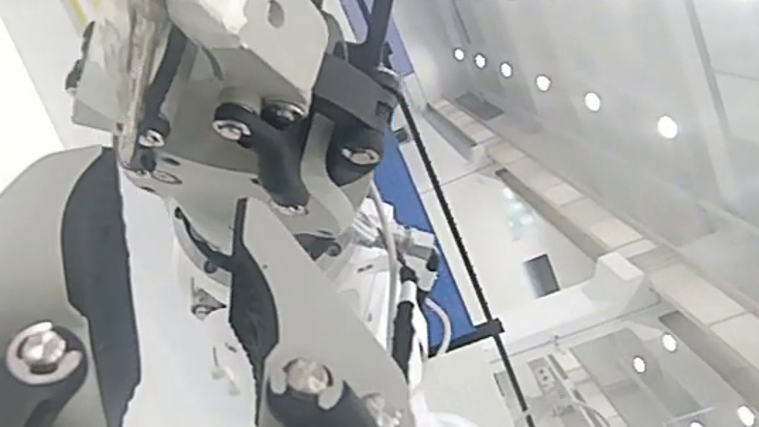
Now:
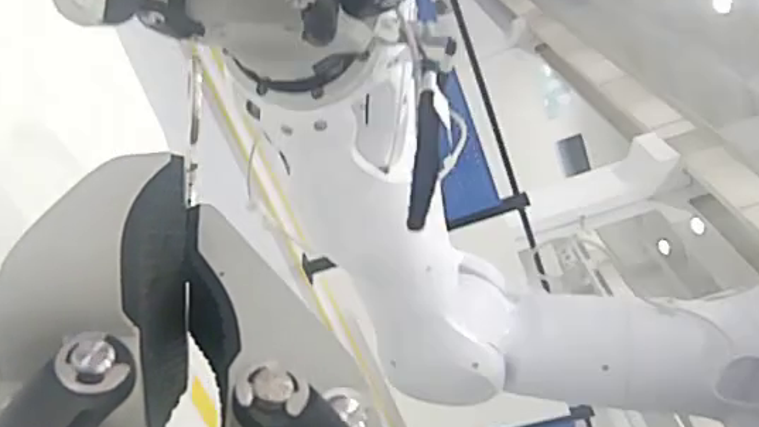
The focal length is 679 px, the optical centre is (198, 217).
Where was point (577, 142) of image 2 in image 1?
[543, 262]
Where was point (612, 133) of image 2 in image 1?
[577, 253]
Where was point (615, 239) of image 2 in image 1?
[590, 358]
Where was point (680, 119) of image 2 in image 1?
[640, 238]
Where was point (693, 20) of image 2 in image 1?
[642, 145]
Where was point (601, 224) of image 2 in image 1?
[575, 343]
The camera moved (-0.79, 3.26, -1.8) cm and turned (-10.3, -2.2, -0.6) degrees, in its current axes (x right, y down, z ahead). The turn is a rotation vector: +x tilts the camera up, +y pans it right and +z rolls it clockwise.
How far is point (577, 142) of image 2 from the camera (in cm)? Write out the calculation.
Match in image 1: (543, 262)
Lens distortion: small
With the camera's turn undone = (543, 262) rotated by (10.3, 2.2, 0.6) degrees = (578, 143)
Parallax in x = 578 - 577 = 1 px, too small to triangulate
Depth by eye: about 619.3 cm
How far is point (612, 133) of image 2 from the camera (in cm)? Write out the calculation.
Match in image 1: (577, 253)
Lens distortion: too large to triangulate
Depth by eye: about 608.6 cm
